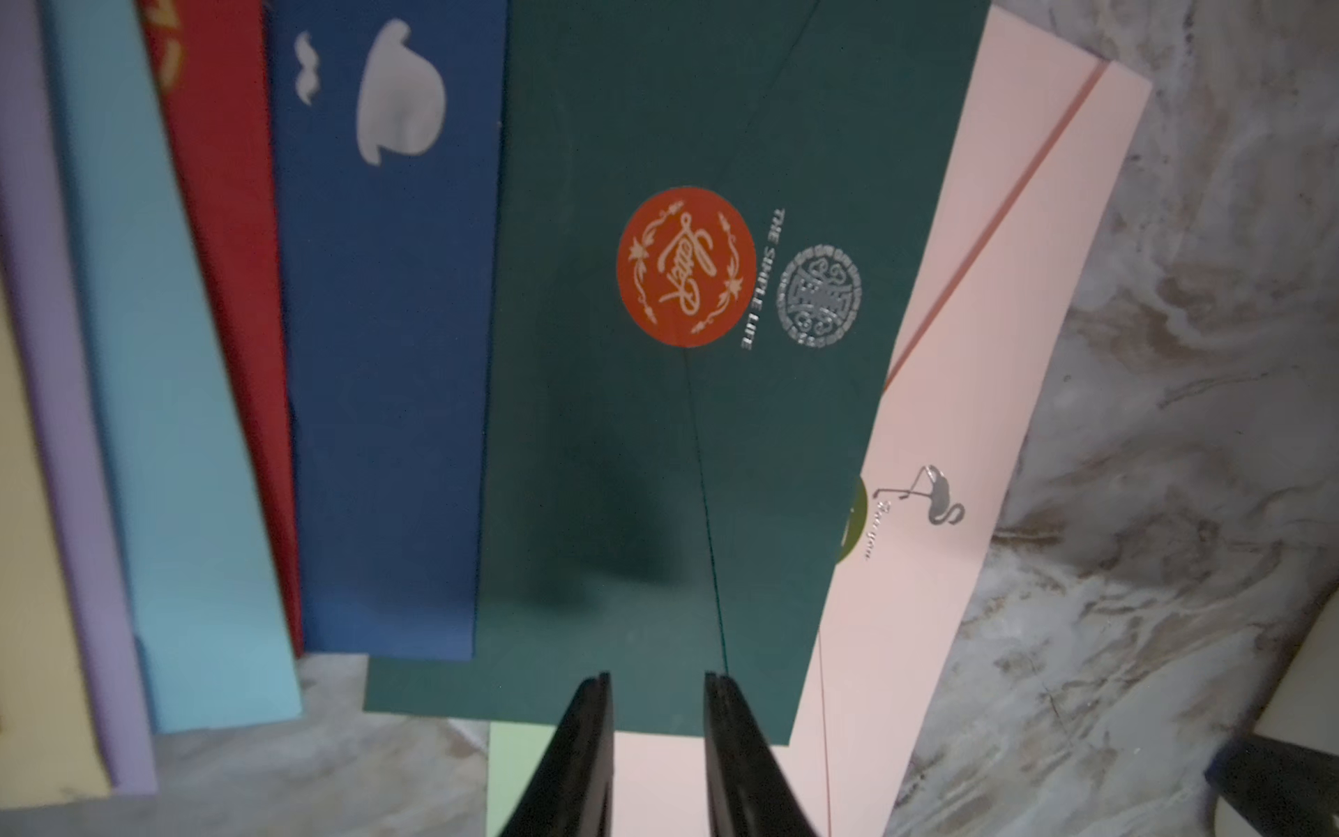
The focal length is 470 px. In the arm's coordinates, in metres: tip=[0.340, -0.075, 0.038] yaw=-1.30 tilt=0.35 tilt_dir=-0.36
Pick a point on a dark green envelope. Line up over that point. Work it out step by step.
Dark green envelope: at (615, 436)
Where the gripper would land: (641, 623)
Offset right in the image: about -0.006 m
Offset up in the image: about 0.046 m
Image right, in the arm's axes = (cos(yaw), sin(yaw)) = (cos(-1.30), sin(-1.30)) = (0.267, -0.964)
Image up, in the arm's axes = (-sin(yaw), cos(yaw)) = (0.964, 0.267)
Move = offset right * image right + offset up * image up = -0.006 * (0.267, -0.964) + 0.046 * (0.964, 0.267) = (0.043, 0.018) m
Goal = tip + move = (0.340, -0.075) + (0.043, 0.018) = (0.383, -0.057) m
Length of the move = sqrt(0.043^2 + 0.018^2) = 0.047 m
Lined up to begin with (within 0.02 m)? 0.047 >= 0.02, so no
